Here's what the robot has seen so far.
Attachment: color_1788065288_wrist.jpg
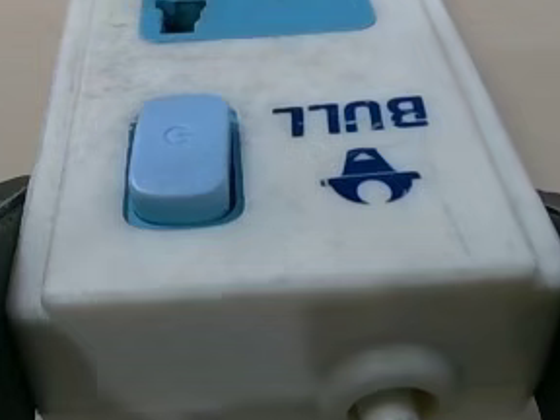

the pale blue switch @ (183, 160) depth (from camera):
79 mm.
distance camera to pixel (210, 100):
85 mm.
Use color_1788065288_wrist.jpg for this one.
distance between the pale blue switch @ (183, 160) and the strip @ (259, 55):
26 mm.
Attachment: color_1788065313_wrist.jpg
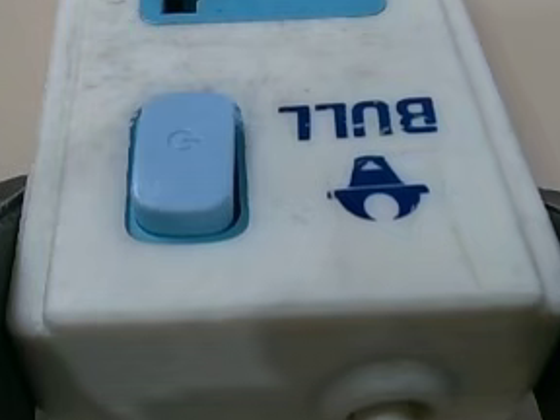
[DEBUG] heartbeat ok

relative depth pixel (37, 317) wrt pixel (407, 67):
-21 mm.
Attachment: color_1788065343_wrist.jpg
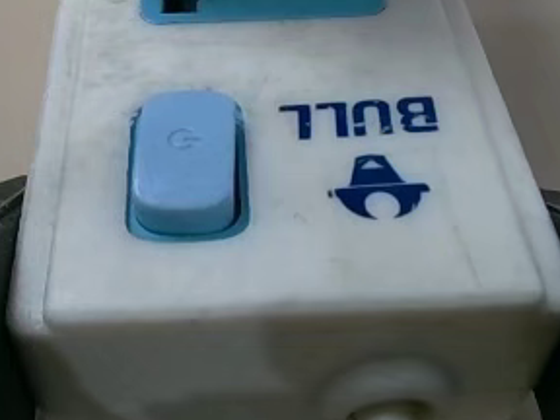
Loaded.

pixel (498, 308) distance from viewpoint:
74 mm.
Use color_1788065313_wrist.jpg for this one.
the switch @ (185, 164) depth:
77 mm.
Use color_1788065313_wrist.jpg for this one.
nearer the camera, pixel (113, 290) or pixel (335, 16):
Pixel (113, 290).
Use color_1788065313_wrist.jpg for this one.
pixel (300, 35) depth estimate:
95 mm.
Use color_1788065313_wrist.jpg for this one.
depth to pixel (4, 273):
74 mm.
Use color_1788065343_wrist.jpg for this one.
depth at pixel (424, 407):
84 mm.
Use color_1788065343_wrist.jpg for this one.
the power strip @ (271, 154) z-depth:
83 mm.
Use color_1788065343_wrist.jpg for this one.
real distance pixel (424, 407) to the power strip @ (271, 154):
31 mm.
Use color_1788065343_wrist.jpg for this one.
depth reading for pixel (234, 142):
79 mm.
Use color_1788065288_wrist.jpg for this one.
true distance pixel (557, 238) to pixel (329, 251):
23 mm.
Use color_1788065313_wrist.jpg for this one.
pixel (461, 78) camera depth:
91 mm.
